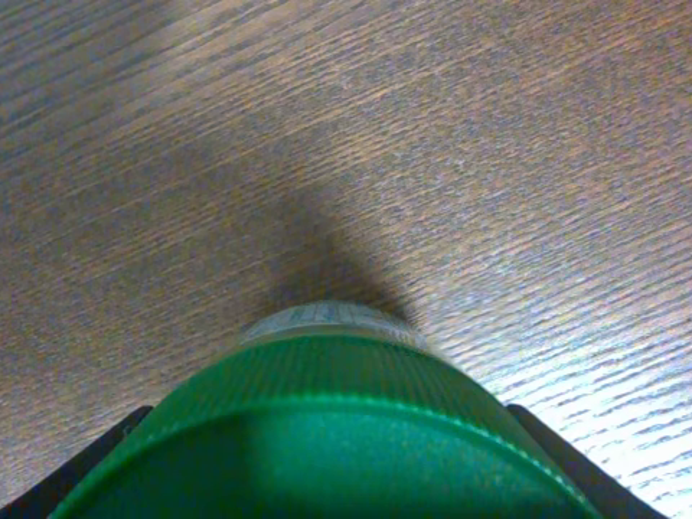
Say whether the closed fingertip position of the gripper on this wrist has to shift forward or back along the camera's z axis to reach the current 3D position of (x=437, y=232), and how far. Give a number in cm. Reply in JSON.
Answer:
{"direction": "forward", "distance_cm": 3.3}

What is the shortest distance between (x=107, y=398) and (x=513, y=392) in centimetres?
11.3

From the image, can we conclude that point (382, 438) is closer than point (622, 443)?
Yes

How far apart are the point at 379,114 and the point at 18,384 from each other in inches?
5.05

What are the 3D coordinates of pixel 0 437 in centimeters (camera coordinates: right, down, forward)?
(-10.0, 5.1, 13.1)

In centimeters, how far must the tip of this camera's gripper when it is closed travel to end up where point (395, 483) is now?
5.4

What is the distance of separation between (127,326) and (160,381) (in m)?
0.018

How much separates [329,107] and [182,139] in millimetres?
42

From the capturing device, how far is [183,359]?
0.129 meters

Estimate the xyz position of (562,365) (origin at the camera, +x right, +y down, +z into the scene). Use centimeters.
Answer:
(5.8, 2.8, 12.6)

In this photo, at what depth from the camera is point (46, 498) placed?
60 mm

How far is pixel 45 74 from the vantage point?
5.17 inches

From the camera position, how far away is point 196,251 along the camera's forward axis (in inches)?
5.10

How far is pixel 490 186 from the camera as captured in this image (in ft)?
0.417

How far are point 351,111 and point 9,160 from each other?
100 mm

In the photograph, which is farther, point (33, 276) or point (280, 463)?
point (33, 276)

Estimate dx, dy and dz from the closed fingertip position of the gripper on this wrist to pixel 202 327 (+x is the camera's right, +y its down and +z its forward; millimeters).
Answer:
(-37, -16, 34)

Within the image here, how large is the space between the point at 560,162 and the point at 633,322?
0.047 metres

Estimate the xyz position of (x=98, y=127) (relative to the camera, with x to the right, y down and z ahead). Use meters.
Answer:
(-0.071, -0.038, 0.131)

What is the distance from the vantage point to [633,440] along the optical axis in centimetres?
12.5

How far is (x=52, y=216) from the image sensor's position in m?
0.131

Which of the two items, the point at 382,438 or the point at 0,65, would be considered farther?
the point at 0,65

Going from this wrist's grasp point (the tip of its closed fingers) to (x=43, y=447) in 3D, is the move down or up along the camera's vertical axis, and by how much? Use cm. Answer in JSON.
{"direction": "down", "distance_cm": 1.9}

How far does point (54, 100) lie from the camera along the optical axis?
13.1 centimetres

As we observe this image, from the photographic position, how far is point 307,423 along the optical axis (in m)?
0.044
